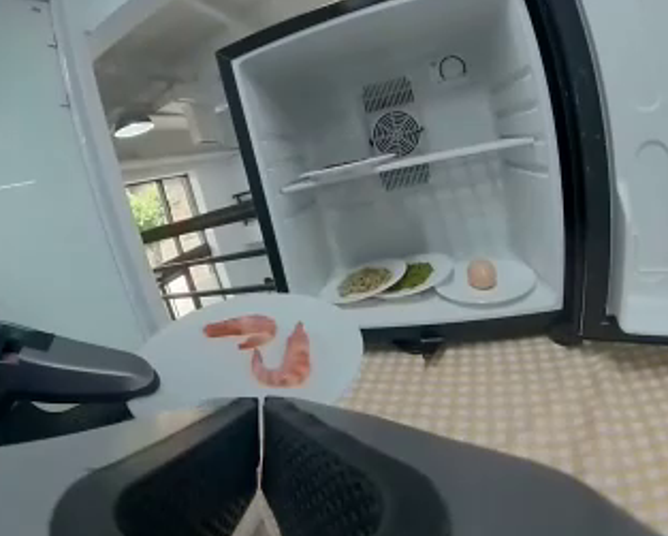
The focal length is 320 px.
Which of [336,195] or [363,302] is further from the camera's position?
[336,195]

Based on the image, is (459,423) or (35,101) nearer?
(459,423)

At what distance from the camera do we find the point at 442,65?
1.730ft

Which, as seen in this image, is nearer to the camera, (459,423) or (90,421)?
(90,421)

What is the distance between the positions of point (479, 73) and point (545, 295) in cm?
38.7

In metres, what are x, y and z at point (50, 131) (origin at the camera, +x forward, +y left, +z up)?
(1.145, 1.409, 0.694)

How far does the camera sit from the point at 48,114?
3.694 feet

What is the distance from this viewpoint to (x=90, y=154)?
1356mm

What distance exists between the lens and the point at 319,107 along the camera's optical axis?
0.601 meters

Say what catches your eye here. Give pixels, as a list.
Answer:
- shrimp plate [255,340]

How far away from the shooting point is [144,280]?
1.628 metres

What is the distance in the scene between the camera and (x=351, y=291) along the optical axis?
22.16 inches

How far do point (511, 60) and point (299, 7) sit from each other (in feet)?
15.092

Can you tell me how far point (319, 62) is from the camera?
1.634 ft

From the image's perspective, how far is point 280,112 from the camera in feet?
1.721

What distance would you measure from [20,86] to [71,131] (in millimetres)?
366

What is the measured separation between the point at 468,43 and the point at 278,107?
356mm

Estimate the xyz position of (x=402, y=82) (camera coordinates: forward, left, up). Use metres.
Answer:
(0.556, -0.139, 0.340)
